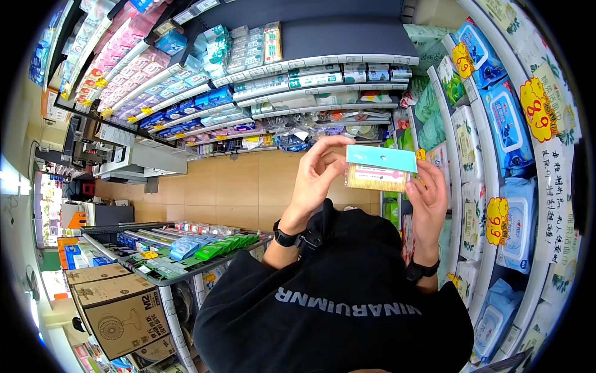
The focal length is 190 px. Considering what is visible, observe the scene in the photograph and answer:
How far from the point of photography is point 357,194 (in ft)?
5.194

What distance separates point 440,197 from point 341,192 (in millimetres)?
1426

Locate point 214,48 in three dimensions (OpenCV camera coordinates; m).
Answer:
(-0.351, -0.604, 0.632)

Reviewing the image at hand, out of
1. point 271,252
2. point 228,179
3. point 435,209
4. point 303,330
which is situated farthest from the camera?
point 228,179

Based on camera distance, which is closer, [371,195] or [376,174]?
[376,174]

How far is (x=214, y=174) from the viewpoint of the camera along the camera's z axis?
190.9cm

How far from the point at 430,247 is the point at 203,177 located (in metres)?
2.114

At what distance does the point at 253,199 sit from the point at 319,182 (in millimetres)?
1519

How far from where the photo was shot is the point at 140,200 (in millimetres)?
2186

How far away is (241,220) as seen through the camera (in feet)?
5.774

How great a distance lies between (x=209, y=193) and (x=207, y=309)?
1845 mm

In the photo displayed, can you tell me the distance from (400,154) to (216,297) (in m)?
0.385

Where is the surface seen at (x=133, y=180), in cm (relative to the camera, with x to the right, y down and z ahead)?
(-223.6, -7.7, 197.3)

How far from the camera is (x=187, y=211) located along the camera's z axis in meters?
1.980

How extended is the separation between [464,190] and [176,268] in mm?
1001

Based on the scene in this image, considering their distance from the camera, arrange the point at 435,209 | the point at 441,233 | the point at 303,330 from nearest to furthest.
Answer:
1. the point at 303,330
2. the point at 435,209
3. the point at 441,233

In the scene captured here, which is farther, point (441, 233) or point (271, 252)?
point (441, 233)

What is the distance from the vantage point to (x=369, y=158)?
277 millimetres

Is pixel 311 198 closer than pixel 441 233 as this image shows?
Yes

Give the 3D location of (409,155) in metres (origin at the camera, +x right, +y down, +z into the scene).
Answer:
(0.187, -0.049, 0.269)

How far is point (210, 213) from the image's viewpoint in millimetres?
1879

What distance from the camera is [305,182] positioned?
302mm

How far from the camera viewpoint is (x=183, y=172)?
6.624ft
